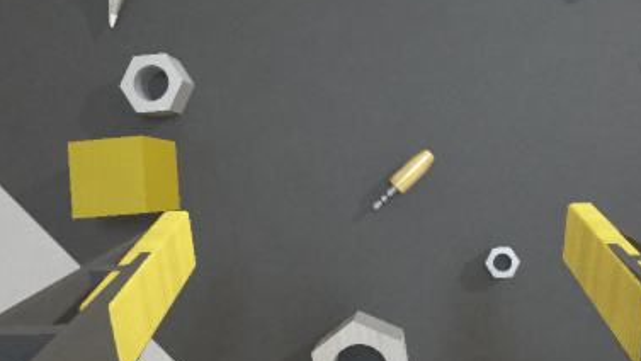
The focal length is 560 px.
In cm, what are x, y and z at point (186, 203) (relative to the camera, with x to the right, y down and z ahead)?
(-6.3, 1.1, 27.1)

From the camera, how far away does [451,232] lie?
248mm

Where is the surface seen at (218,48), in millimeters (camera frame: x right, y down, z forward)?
(-48, -63, 269)

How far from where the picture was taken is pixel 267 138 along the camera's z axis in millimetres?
264

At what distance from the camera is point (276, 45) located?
10.40 inches

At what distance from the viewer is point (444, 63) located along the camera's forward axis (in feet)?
0.819

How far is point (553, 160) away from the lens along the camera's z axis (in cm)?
24.0

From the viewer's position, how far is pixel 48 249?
108.8 centimetres

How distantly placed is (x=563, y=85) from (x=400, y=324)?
0.429ft

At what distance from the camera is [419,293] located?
0.822ft

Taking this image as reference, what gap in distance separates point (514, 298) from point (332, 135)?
11.1 centimetres

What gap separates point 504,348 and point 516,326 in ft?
0.037

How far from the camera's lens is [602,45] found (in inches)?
9.33
